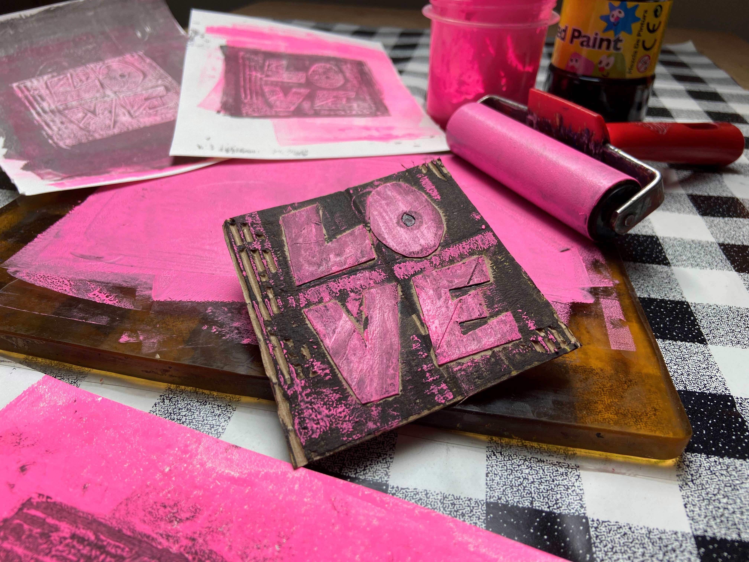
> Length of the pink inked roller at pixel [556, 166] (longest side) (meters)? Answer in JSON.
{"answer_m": 0.100}
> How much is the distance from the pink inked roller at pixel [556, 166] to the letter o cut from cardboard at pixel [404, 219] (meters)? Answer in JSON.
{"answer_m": 0.086}
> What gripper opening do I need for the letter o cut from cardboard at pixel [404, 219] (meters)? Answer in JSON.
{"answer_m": 0.032}
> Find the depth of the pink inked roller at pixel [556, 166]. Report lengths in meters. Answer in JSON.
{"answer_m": 0.281}
